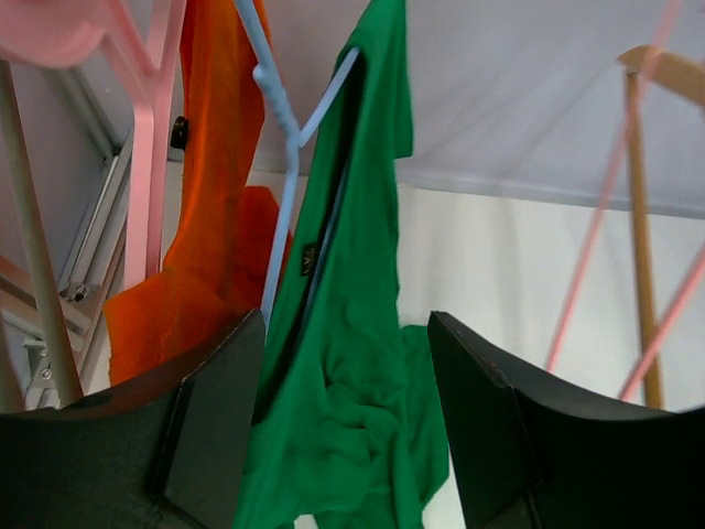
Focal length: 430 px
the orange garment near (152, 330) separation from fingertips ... 0.065 m
